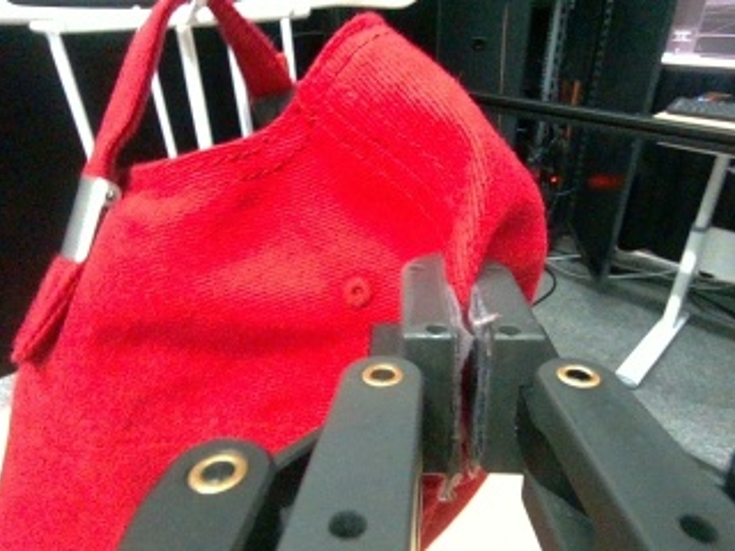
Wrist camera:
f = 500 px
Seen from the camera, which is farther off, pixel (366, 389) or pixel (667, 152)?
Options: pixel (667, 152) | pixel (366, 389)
pixel (667, 152)

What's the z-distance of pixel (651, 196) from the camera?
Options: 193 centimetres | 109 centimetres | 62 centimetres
193 centimetres

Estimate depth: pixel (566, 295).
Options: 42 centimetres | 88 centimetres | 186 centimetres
186 centimetres

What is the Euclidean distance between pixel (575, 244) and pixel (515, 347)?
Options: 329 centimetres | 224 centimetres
224 centimetres

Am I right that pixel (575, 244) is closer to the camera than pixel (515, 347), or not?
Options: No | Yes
No

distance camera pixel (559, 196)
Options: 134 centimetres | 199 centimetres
199 centimetres

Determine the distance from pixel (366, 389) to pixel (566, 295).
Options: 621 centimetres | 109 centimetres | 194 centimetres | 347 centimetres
194 centimetres

